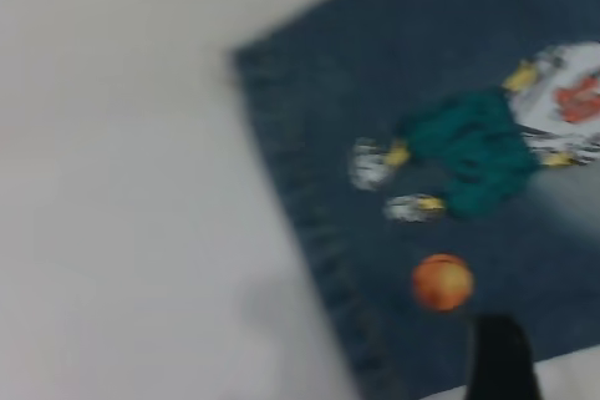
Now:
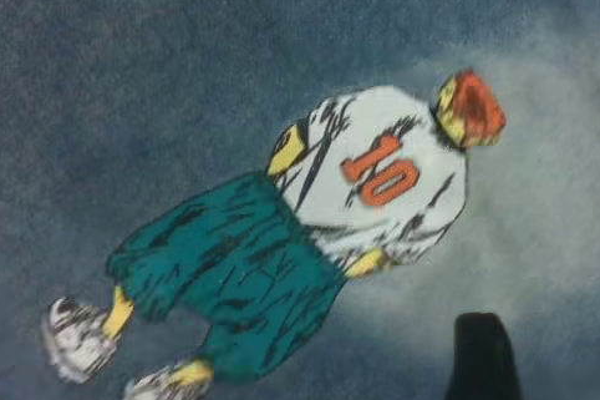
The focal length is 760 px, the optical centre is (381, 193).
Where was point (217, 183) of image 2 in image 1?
[473, 87]
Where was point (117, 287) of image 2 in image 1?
[400, 138]
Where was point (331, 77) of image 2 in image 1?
[562, 34]
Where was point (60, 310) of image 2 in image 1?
[361, 143]
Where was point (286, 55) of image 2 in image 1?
[536, 15]
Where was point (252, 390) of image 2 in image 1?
[466, 221]
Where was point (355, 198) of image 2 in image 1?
[558, 115]
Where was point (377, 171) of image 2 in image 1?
[578, 99]
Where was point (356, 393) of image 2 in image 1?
[534, 240]
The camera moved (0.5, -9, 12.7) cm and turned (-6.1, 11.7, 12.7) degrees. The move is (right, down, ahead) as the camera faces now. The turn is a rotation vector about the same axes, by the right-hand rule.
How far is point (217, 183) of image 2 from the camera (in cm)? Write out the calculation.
Same point in image 1: (473, 87)
Lens distortion: small
With the camera's turn undone = (473, 87) rotated by (6.1, -11.7, -12.7) degrees = (283, 3)
Shift in y = 3 - 183 = -180 px
Pixels from centre = 3 - 193 = -190 px
Depth = (focal length * move down - pixels from centre * move ahead) / shift = (760 * (-9) - (-190) * 12.7) / (-180) = (-6840 - (-2413)) / (-180) = -4427 / (-180) = 24.6 cm
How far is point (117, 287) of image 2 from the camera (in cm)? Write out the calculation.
Same point in image 1: (400, 138)
Lens distortion: small
With the camera's turn undone = (400, 138) rotated by (6.1, -11.7, -12.7) degrees = (221, 69)
Shift in y = 69 - 287 = -218 px
Pixels from centre = 69 - 193 = -124 px
Depth = (focal length * move down - pixels from centre * move ahead) / shift = (760 * (-9) - (-124) * 12.7) / (-218) = (-6840 - (-1574.8)) / (-218) = -5265.2 / (-218) = 24.2 cm
